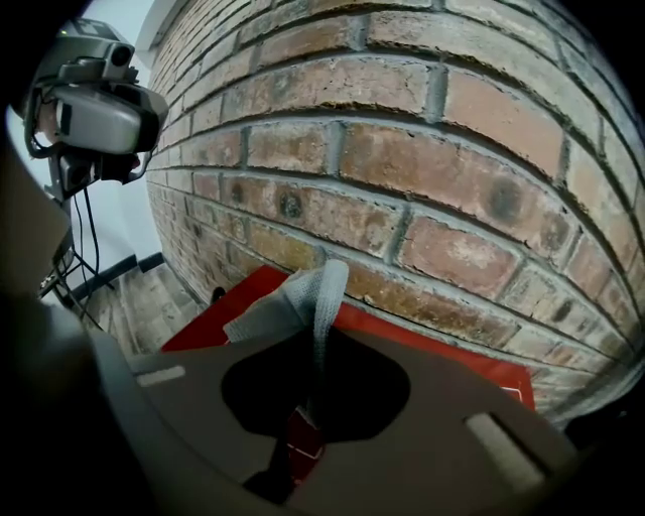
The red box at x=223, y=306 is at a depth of 121 millimetres.
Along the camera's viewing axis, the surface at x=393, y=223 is 118 millimetres out.
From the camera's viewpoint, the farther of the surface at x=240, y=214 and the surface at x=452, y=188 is the surface at x=240, y=214.
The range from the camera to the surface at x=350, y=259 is 151 millimetres.
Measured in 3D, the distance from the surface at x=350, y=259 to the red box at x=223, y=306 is 130 millimetres.
